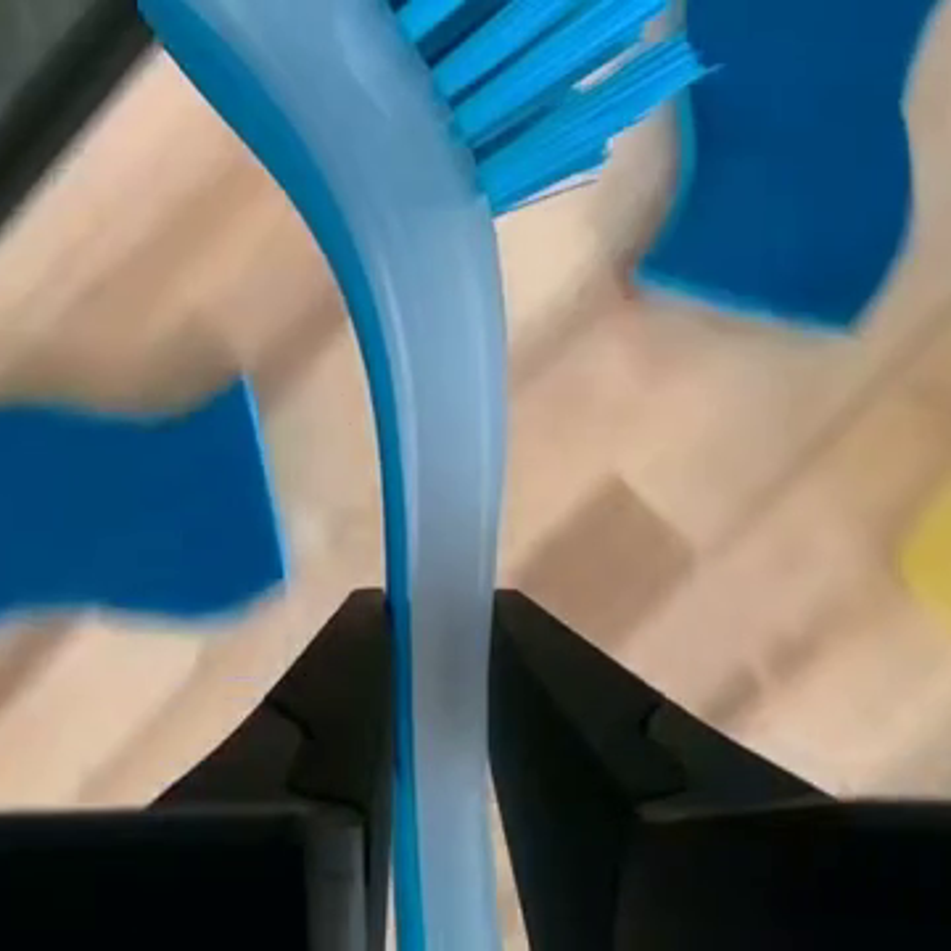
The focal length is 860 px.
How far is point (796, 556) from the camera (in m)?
0.263
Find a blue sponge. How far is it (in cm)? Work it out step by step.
Position in the image: (780, 239)
Edge pixels: (683, 130), (909, 170)
Size in the image = sqrt((909 - 683)^2 + (170 - 130)^2) = 230 px
Real size: about 6.4 cm
Distance from the camera = focal length * real size / size in the image = 860 * 6.4 / 230 = 23.9 cm
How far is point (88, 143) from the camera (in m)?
0.250
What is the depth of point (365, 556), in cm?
26.6
